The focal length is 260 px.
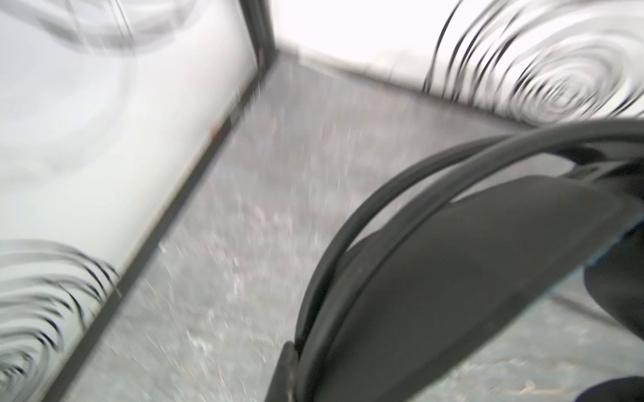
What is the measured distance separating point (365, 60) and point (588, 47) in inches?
10.00

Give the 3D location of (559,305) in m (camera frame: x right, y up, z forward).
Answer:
(0.240, -0.100, 0.278)

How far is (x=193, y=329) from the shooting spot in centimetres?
27.9

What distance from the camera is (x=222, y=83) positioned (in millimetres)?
408

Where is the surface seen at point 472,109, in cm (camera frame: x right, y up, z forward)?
(21.2, 12.2, 38.6)

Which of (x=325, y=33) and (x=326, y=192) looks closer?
(x=326, y=192)

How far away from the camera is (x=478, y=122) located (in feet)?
1.182

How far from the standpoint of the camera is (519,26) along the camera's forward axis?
1.013ft

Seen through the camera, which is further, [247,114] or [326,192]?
[247,114]

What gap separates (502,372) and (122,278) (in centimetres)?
46.2

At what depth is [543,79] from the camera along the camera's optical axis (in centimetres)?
34.0

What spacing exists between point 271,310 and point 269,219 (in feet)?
0.327

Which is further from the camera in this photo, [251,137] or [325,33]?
[325,33]

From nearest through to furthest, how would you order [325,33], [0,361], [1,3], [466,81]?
1. [1,3]
2. [0,361]
3. [466,81]
4. [325,33]

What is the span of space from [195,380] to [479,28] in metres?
0.492

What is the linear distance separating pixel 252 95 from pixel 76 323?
0.385 metres

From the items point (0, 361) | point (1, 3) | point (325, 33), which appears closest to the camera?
point (1, 3)

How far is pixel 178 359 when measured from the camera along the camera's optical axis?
26.9cm

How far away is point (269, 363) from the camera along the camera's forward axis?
0.265m

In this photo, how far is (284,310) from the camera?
0.928 feet

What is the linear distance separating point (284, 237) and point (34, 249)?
25.9 centimetres

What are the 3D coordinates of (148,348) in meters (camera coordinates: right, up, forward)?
(-0.193, -0.153, 0.273)

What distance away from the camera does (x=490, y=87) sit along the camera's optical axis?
1.215 ft
